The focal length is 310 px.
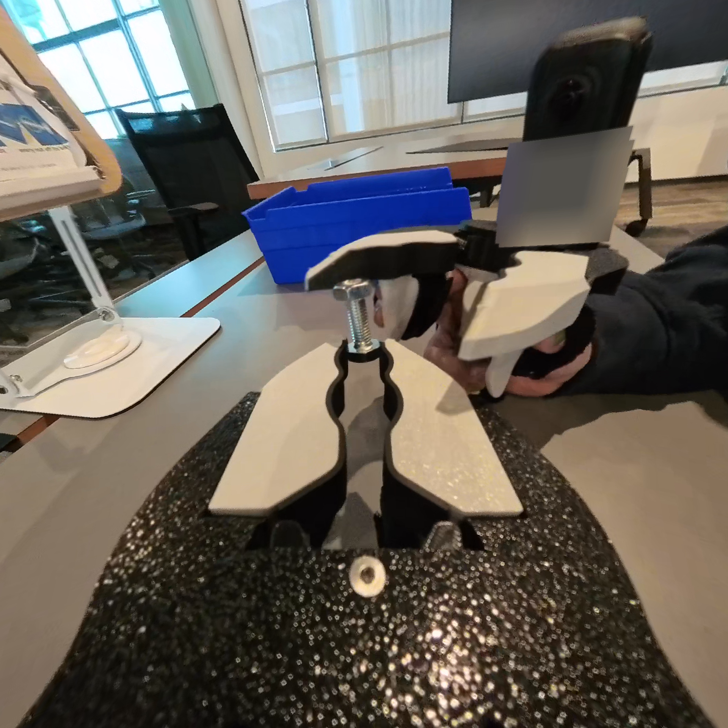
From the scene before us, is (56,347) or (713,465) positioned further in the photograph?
(56,347)

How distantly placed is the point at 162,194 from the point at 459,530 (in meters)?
1.510

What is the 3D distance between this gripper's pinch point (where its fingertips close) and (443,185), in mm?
498

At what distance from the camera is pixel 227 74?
10.916ft

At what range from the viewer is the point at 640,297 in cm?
19.4

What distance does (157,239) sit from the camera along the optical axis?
118.26 inches

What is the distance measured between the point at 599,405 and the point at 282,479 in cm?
22.8

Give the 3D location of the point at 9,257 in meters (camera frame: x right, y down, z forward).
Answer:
(-2.360, -0.711, 2.035)

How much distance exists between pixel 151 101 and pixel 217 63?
114.5cm

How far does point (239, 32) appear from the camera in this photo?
3195 millimetres

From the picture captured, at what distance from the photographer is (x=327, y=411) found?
0.088 m

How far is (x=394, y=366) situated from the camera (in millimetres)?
109

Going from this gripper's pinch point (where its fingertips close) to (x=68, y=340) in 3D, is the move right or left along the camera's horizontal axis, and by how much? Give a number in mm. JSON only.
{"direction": "left", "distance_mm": 366}

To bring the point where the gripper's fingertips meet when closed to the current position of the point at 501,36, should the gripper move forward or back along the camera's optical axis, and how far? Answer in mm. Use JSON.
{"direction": "forward", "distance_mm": 1795}

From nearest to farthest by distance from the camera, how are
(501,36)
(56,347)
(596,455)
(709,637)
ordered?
(709,637) < (596,455) < (56,347) < (501,36)

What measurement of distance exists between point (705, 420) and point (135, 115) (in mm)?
1673

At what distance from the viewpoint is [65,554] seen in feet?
0.565

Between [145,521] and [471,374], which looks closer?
[145,521]

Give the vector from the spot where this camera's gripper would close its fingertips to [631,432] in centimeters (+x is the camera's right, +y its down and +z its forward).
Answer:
(16.7, 5.1, 4.7)

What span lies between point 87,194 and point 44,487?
0.964 ft

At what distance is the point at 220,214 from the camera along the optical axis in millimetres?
1323

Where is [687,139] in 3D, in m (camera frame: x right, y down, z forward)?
(2.987, -2.072, 2.822)

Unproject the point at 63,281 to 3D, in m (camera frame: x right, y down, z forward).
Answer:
(-2.451, -0.675, 2.488)

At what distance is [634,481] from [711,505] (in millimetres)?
30

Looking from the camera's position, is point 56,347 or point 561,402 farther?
point 56,347

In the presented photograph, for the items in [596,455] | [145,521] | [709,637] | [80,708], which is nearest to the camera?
[80,708]

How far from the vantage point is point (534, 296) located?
0.091 metres
